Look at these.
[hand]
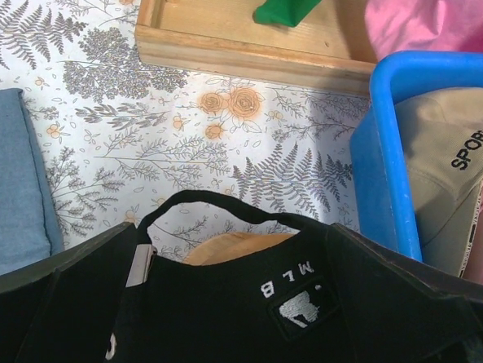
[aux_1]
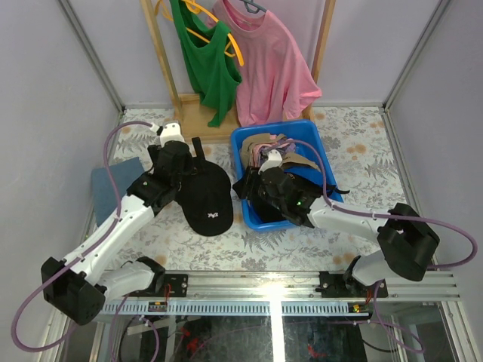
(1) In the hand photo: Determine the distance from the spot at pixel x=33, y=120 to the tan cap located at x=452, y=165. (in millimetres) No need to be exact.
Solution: 433 millimeters
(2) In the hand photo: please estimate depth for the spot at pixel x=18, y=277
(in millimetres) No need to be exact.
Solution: 82 millimeters
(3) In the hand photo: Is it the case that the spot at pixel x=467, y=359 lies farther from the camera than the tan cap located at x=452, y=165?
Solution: no
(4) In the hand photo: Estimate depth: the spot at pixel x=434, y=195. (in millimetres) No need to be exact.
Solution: 274 millimeters
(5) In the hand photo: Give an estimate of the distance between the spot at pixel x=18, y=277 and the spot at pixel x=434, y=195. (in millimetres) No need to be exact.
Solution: 298 millimeters
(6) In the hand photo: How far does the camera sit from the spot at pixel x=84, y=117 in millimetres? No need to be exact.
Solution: 374 millimeters
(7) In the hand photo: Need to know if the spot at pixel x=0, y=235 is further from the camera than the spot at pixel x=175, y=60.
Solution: no
